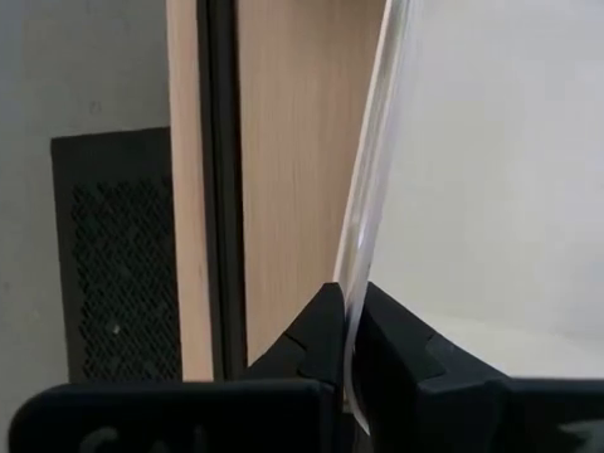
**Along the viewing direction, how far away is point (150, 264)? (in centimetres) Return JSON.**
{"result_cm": 54.2}

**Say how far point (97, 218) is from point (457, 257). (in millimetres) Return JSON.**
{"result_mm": 515}

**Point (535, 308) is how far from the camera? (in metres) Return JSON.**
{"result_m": 0.162}

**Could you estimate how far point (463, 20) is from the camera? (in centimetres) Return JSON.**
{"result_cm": 15.0}

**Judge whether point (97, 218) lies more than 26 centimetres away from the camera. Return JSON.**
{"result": true}

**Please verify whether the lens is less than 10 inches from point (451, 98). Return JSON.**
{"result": true}

